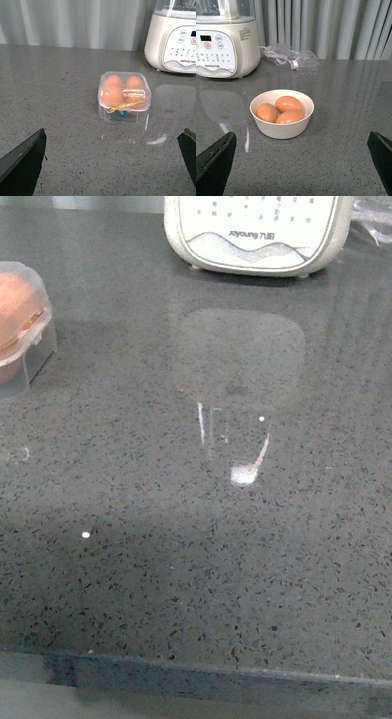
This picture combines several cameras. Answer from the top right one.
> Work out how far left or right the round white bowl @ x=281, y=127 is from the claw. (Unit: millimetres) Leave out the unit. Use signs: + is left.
15
